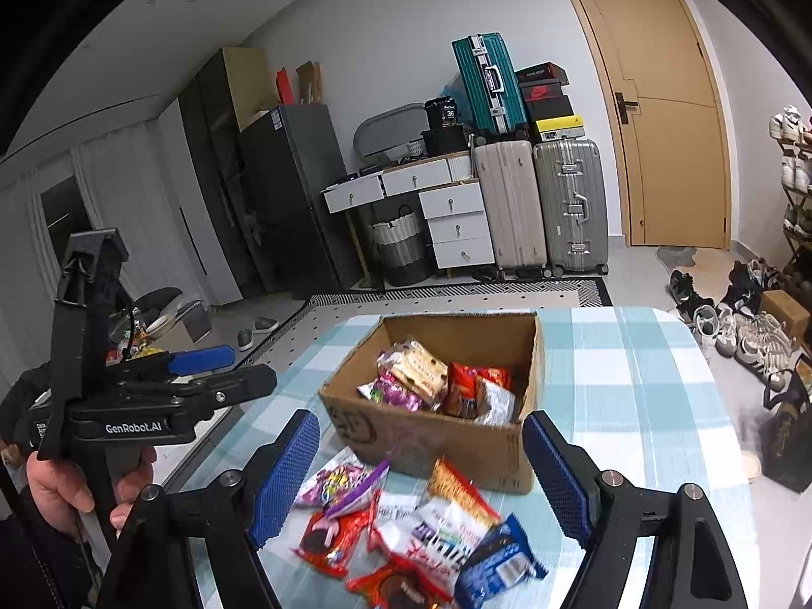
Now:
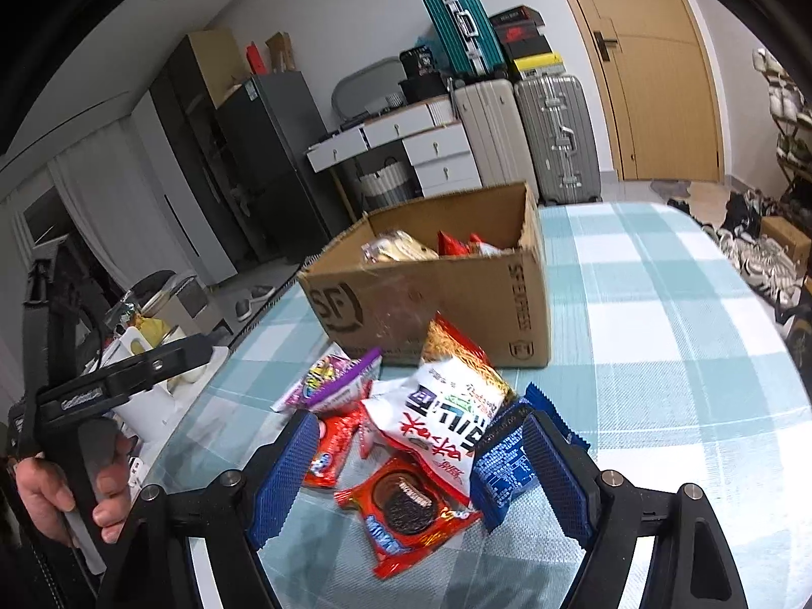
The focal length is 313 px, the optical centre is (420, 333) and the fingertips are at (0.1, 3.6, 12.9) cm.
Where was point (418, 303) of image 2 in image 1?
[426, 442]
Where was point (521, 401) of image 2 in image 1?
[502, 528]
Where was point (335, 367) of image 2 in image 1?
[349, 477]
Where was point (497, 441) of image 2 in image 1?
[478, 560]
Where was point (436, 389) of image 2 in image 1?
[436, 526]
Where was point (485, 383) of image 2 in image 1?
[474, 522]
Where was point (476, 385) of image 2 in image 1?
[467, 524]
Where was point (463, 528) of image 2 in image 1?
out of view
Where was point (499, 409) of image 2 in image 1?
[482, 539]
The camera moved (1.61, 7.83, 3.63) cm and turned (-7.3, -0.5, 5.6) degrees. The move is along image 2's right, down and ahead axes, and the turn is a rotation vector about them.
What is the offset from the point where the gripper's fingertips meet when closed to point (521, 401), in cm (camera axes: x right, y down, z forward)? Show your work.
In image 1: (502, 528)
Lens distortion: too large to triangulate
Estimated depth ≈ 18.6 cm
Right of the camera ≈ 6.3 cm
Down from the camera ≈ 4.2 cm
Offset = (right, down, depth) − fingertips = (6.3, 4.2, 18.6) − (0.1, 3.6, 12.9) = (6.2, 0.6, 5.7) cm
Would closing now pinch that exact spot? no
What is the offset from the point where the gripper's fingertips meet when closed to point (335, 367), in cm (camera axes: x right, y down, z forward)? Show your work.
In image 1: (349, 477)
Lens distortion: too large to triangulate
Estimated depth ≈ 24.6 cm
Right of the camera ≈ -6.9 cm
Down from the camera ≈ 2.7 cm
Offset = (right, down, depth) − fingertips = (-6.9, 2.7, 24.6) − (0.1, 3.6, 12.9) = (-7.0, -0.9, 11.7) cm
Would closing now pinch that exact spot? no
